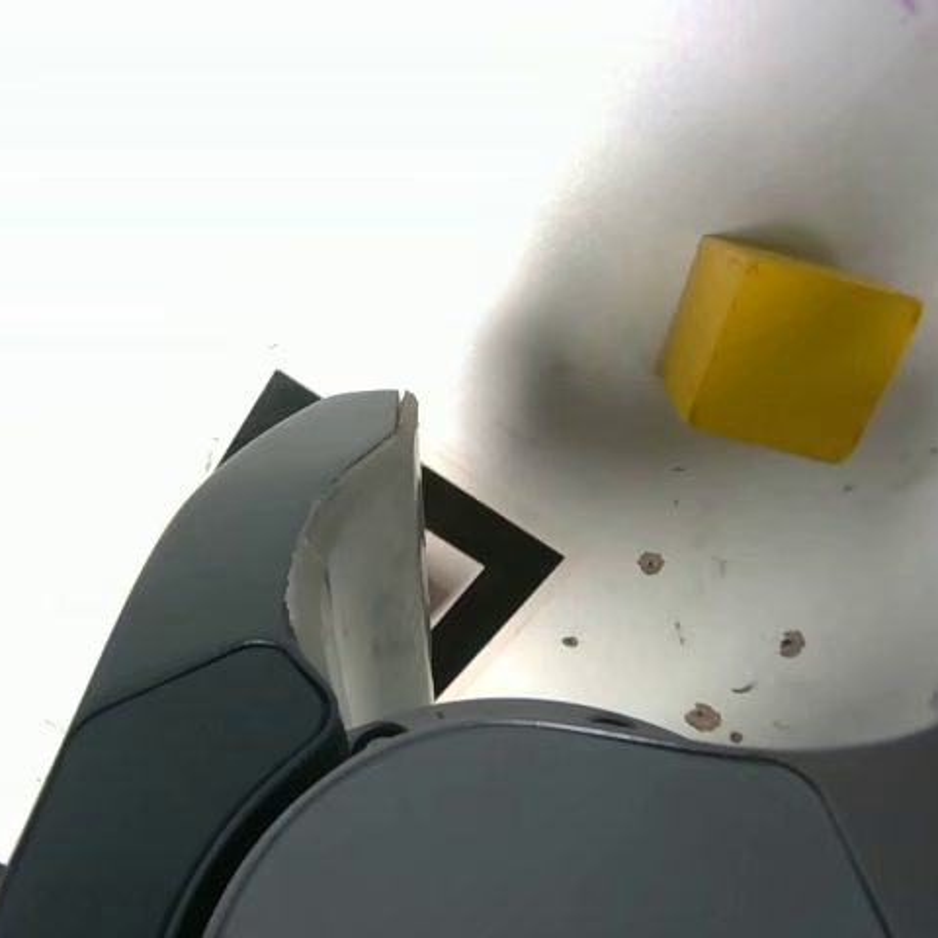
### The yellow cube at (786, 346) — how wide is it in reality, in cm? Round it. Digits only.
5

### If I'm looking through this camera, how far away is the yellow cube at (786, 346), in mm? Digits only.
167

